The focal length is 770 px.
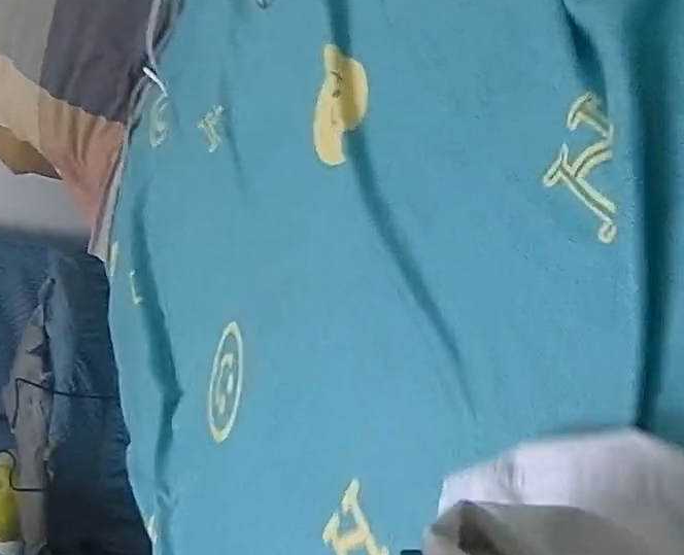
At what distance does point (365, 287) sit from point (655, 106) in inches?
6.62

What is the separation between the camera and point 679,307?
21.2 centimetres

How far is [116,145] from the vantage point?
89.3 centimetres

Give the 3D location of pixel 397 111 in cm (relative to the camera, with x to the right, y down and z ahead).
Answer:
(2.6, -8.1, 36.8)

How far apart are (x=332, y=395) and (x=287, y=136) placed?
17.9 centimetres

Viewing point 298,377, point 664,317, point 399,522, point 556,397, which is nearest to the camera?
point 664,317

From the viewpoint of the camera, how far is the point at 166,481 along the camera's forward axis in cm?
57.6

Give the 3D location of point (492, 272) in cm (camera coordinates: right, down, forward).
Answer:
(5.7, -0.2, 28.7)

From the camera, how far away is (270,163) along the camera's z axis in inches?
19.26

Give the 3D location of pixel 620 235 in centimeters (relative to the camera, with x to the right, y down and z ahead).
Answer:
(8.7, -1.5, 23.1)

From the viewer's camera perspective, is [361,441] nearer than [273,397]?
Yes

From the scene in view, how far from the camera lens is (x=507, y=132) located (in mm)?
296

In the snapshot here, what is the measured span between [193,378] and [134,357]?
0.171m

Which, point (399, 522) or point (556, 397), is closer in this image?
point (556, 397)

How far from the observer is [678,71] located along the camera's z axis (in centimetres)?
24.0

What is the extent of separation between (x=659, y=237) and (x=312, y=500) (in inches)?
9.00

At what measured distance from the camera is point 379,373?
34.0 centimetres

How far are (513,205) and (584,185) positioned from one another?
0.037 m

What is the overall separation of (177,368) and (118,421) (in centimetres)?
53.8

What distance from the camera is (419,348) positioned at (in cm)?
31.8

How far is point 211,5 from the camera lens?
0.674 meters

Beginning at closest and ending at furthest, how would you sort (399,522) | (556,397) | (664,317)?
(664,317)
(556,397)
(399,522)
